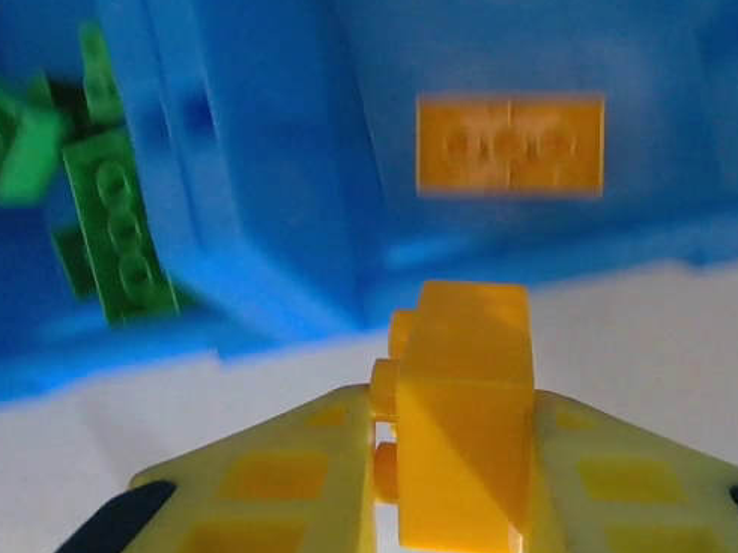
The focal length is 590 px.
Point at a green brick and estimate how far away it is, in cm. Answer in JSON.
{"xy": [136, 287], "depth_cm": 20.5}
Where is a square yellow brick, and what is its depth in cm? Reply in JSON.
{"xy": [483, 145], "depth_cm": 20.4}
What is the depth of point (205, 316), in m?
0.20
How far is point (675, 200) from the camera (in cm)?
21.5
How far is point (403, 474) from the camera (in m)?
0.09
